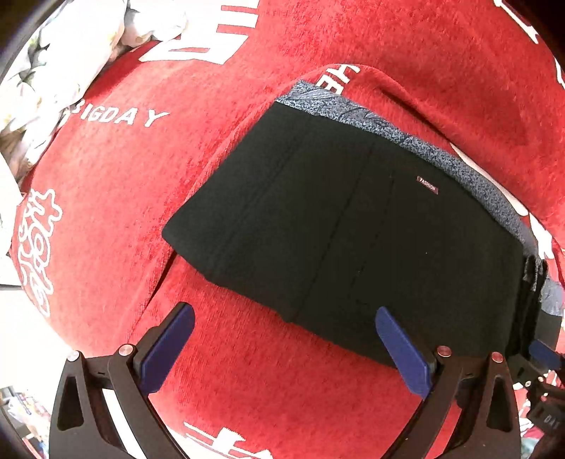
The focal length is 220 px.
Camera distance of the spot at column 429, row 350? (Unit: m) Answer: Close to 0.064 m.
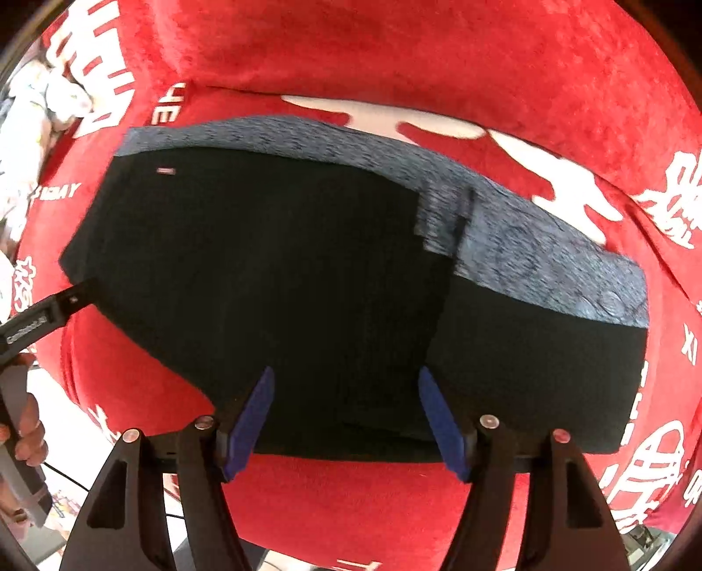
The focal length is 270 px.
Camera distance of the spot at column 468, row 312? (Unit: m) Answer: Close to 0.133 m.
